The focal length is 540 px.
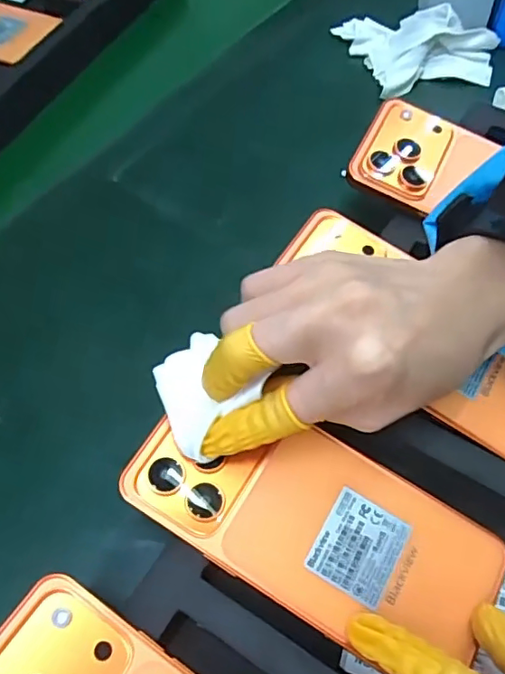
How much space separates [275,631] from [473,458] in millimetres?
118

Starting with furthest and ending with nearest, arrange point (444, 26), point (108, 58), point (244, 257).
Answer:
1. point (108, 58)
2. point (444, 26)
3. point (244, 257)

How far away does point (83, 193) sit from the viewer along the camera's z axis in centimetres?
38.9

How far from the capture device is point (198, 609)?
219mm

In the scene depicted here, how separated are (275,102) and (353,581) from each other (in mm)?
353

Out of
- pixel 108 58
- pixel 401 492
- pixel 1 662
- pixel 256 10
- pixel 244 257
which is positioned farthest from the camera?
pixel 256 10

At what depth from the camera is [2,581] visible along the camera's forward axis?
0.829 ft

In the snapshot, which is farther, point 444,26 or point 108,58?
point 108,58

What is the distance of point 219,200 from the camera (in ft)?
1.26

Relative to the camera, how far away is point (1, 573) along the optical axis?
0.26 m

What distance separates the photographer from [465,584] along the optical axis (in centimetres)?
23.0

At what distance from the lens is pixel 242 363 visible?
0.20 m

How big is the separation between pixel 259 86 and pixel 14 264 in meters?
0.23

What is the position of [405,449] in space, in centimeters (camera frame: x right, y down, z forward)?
(7.1, 5.3, 25.2)

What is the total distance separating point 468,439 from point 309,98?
0.30 meters

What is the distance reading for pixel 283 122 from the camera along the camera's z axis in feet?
1.41

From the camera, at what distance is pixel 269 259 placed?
1.186 feet

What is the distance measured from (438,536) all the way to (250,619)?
9.0cm

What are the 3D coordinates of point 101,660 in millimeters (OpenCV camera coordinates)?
(-58, 124, 199)

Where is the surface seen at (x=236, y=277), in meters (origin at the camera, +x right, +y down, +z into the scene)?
(-0.010, -0.037, 0.351)

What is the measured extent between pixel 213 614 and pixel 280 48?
427 millimetres

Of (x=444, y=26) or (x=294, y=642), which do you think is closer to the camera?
(x=294, y=642)

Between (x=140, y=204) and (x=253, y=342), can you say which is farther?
(x=140, y=204)
